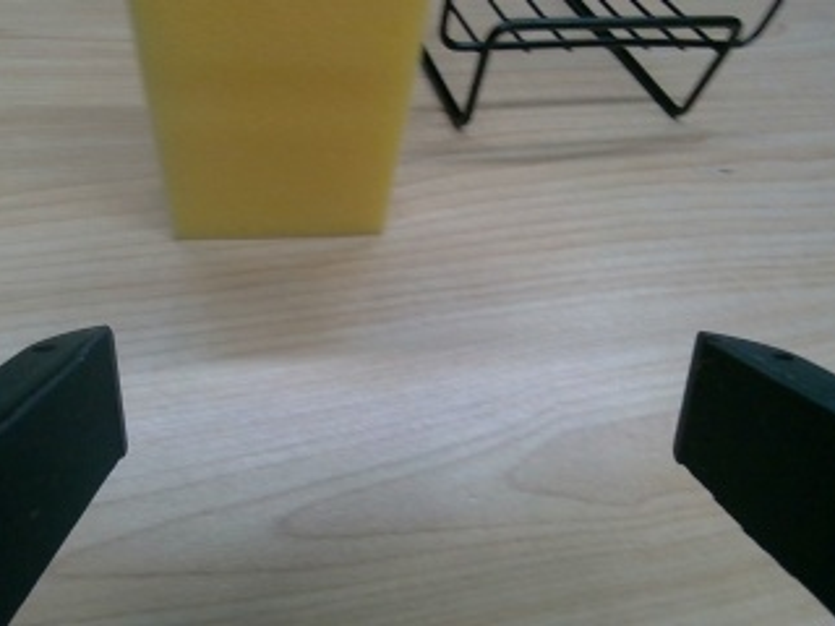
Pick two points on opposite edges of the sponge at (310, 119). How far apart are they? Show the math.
True size ≈ 6.7 cm
Edge pixels: (152, 119), (405, 119)
Size in pixels = 405 − 152 = 253 px
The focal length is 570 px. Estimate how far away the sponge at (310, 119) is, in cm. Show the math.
Depth = focal length × true size ÷ size in pixels = 570 × 6.7 ÷ 253 = 15.1 cm
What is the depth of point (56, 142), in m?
0.20
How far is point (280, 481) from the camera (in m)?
0.14
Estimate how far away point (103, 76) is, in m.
0.23
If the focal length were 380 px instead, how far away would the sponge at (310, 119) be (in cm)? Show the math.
Depth = focal length × true size ÷ size in pixels = 380 × 6.7 ÷ 253 = 10.1 cm
